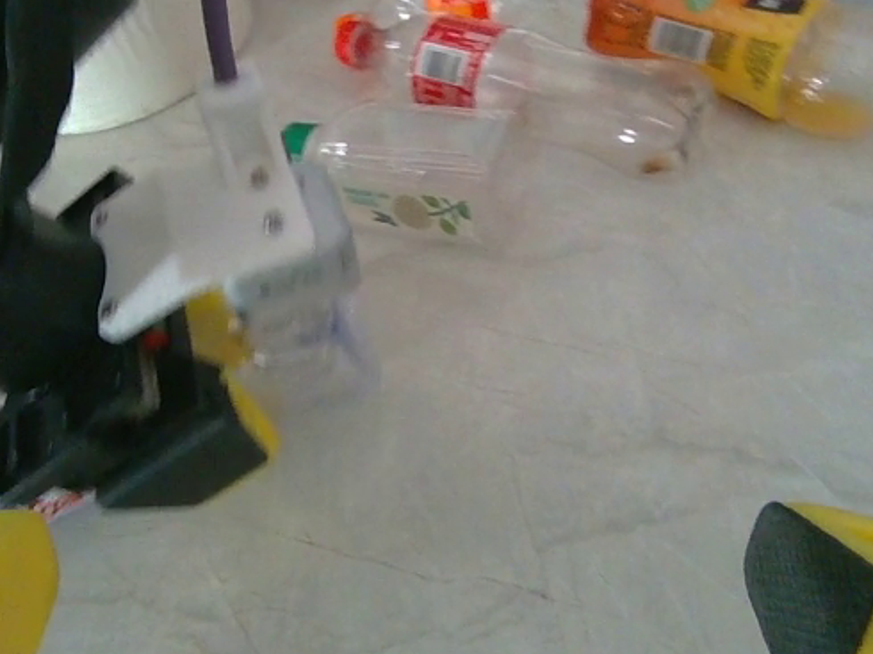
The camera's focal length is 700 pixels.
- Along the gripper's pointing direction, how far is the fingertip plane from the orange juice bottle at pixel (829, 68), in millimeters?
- 296 millimeters more.
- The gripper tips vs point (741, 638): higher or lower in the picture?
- The gripper tips are higher in the picture.
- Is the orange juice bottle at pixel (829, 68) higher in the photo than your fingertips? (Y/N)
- Y.
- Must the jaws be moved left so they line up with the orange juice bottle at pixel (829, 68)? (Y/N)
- N
